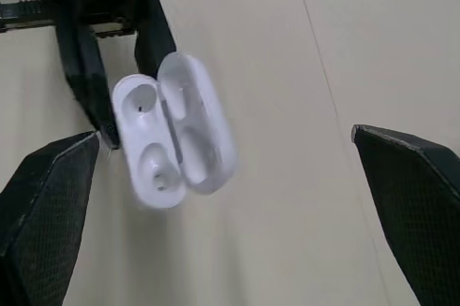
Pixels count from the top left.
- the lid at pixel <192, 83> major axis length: 5.4 centimeters.
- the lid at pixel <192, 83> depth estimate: 13.6 centimeters.
